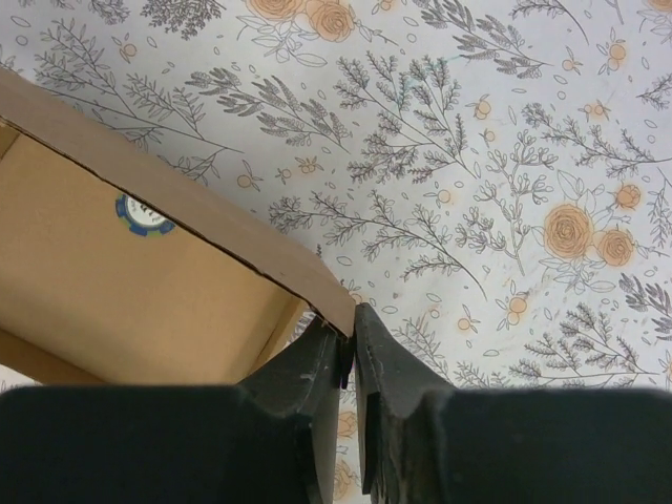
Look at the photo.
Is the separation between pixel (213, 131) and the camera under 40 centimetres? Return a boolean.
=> True
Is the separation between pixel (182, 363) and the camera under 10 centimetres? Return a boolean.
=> False
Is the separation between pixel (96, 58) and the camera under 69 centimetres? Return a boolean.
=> True
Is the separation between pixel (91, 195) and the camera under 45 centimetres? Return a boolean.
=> True
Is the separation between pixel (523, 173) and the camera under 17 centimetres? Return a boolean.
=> False
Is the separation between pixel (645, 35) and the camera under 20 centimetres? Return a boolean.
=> False
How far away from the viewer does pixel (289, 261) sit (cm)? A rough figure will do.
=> 13 centimetres.
